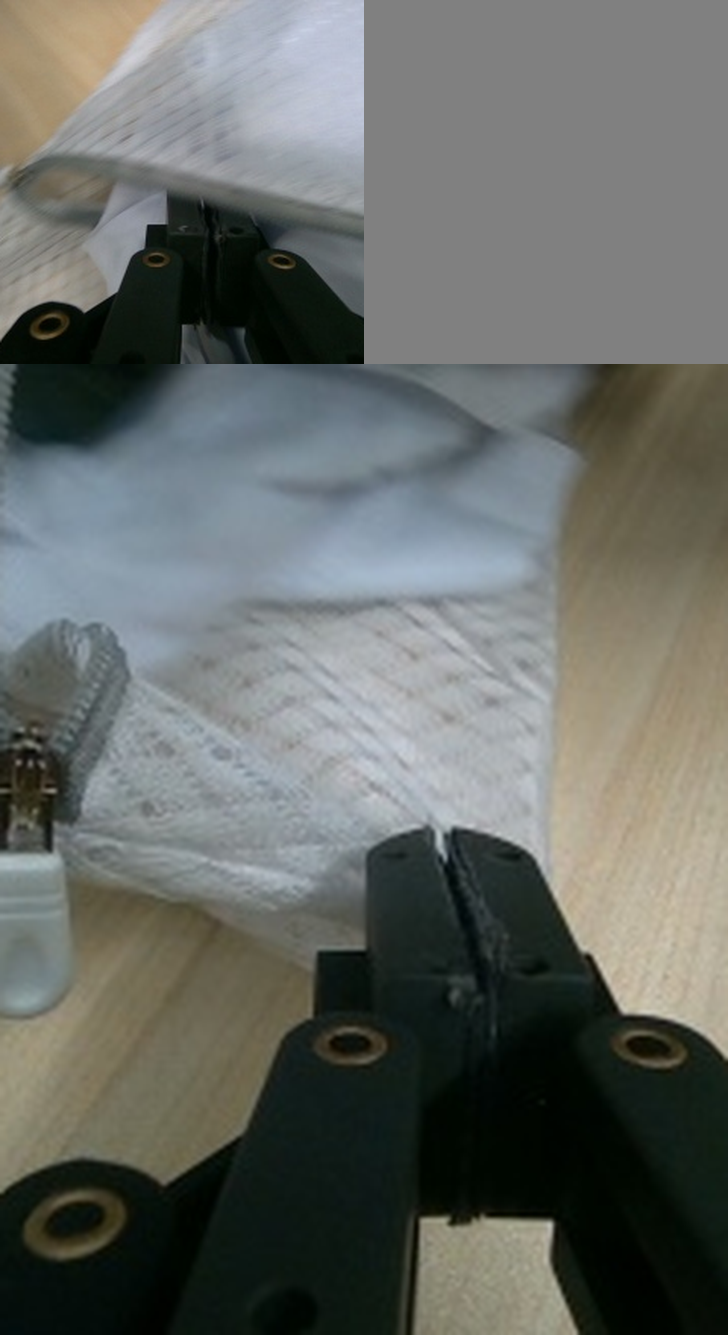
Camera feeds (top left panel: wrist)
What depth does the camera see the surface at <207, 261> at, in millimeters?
79 mm

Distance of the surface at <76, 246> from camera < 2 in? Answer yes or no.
No

